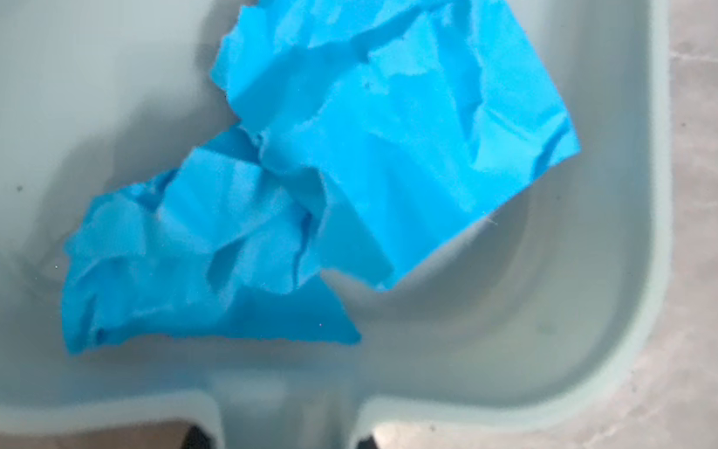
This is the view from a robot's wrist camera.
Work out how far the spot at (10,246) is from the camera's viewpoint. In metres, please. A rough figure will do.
0.10 metres.
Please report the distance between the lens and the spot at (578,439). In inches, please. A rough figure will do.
The spot at (578,439) sits about 5 inches away.
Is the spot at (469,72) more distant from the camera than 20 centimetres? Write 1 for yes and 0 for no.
0
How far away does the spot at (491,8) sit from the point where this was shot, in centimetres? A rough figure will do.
The depth is 10 centimetres.
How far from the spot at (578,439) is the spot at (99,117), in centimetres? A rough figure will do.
11 centimetres
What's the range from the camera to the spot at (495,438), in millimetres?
Around 131 millimetres.
